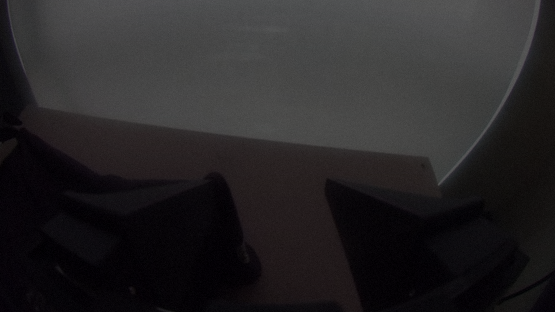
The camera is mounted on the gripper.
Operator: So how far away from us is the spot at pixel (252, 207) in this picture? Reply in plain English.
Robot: The camera is separated from the spot at pixel (252, 207) by 23.1 cm.
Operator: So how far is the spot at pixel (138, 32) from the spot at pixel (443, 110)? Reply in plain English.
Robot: Straight-line distance, the spot at pixel (138, 32) to the spot at pixel (443, 110): 62.0 cm.
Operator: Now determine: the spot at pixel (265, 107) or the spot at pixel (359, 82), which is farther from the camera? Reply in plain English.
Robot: In terms of distance to the camera, between the spot at pixel (265, 107) and the spot at pixel (359, 82) the larger belongs to the spot at pixel (265, 107).
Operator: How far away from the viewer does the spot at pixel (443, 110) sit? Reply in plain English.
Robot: The picture puts the spot at pixel (443, 110) at a depth of 32.6 cm.
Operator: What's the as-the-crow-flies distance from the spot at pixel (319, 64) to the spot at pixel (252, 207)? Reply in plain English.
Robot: From the spot at pixel (319, 64) to the spot at pixel (252, 207) it is 23.3 cm.
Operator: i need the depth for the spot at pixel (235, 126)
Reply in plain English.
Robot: The picture puts the spot at pixel (235, 126) at a depth of 42.3 cm.
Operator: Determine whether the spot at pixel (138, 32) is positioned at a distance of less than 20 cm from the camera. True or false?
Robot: false
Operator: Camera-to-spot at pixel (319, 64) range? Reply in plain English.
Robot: The spot at pixel (319, 64) has a depth from the camera of 30.2 cm.
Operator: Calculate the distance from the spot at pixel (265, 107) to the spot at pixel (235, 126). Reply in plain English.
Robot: The spot at pixel (265, 107) and the spot at pixel (235, 126) sit about 8.1 cm from each other.
